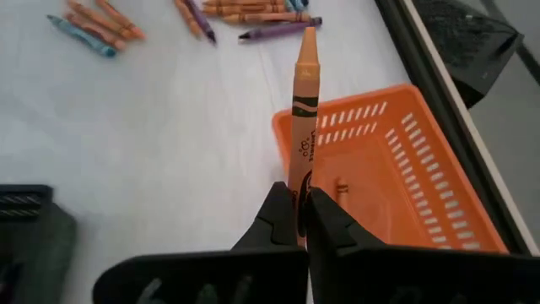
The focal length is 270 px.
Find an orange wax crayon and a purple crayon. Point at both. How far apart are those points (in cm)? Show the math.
Orange wax crayon: pixel (124, 21), depth: about 28.2 cm
Purple crayon: pixel (280, 29), depth: about 28.7 cm
Difference across the image: about 16.3 cm
Depth difference = 28.7 - 28.2 = 0.5 cm
Distance = sqrt(difference across the image^2 + depth difference^2) = sqrt(16.3^2 + 0.5^2) = 16.3 cm
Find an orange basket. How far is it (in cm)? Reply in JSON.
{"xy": [383, 150], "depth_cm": 24.2}
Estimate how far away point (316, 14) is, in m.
0.310
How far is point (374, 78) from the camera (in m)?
0.279
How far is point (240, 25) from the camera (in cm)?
29.7
